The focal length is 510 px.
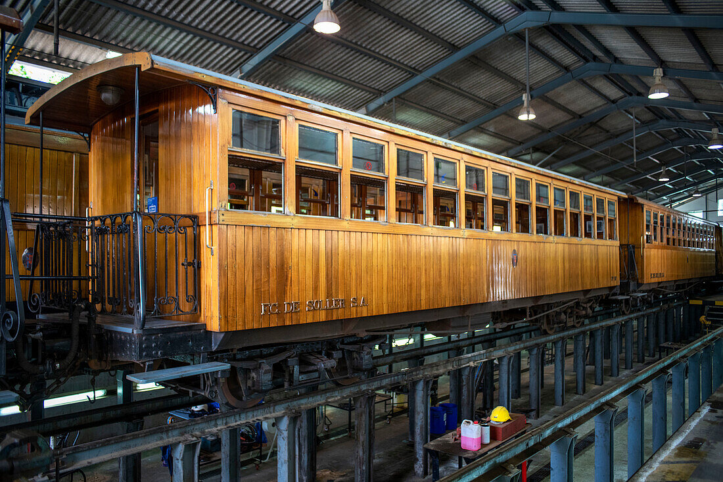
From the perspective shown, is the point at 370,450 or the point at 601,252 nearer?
the point at 370,450

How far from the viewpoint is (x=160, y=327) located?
414cm

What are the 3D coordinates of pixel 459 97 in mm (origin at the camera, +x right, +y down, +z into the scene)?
(3026, -4442, 15844)

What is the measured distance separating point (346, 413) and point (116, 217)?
33.8ft

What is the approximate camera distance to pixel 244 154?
454cm

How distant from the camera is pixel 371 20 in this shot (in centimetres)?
1099

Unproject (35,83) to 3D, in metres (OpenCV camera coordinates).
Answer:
(-6.23, -3.01, 9.78)

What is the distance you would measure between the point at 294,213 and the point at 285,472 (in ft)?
7.93

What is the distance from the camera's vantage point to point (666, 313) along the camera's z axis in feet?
57.2

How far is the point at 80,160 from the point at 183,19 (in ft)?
12.5

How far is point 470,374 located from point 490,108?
1163cm

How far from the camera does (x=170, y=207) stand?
484 centimetres

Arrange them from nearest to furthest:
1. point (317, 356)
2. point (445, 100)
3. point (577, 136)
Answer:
point (317, 356)
point (445, 100)
point (577, 136)

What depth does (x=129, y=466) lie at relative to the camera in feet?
18.6

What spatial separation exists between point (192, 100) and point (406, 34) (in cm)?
844

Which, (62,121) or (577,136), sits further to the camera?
(577,136)

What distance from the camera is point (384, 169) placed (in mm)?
5836

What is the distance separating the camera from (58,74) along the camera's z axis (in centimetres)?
1034

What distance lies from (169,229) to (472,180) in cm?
437

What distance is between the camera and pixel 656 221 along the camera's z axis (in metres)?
14.8

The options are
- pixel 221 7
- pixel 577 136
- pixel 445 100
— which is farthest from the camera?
pixel 577 136

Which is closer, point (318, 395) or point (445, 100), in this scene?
point (318, 395)

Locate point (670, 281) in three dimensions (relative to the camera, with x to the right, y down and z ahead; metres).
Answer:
(9.71, 1.26, 16.08)
